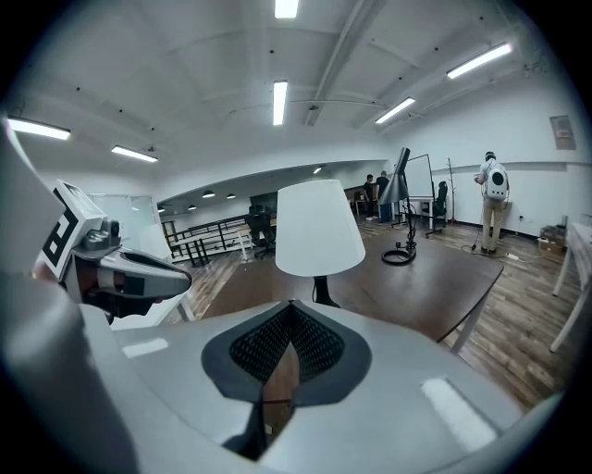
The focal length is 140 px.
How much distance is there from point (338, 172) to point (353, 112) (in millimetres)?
2573

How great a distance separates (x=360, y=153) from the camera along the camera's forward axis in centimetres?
366.3

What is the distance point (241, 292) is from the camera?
55.9cm

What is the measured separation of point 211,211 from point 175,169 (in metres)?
1.777

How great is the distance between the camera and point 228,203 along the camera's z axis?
443.4cm

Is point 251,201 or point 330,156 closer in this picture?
point 330,156

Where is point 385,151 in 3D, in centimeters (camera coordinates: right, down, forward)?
(291.1, -265.3, 368.7)

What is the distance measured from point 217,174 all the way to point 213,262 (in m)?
2.331

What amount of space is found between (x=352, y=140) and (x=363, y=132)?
484mm

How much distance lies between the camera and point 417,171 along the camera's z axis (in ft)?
7.638

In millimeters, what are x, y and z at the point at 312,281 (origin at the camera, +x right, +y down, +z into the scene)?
(70, 196, 549)

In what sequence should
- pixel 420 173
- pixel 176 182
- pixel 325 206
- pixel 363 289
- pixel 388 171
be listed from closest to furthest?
pixel 325 206 < pixel 363 289 < pixel 420 173 < pixel 176 182 < pixel 388 171

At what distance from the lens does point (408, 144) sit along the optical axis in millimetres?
2898

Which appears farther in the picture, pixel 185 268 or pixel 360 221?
pixel 360 221

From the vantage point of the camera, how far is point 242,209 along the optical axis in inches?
179.55

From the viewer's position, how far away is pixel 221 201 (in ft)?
14.362

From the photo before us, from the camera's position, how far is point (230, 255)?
3.646m
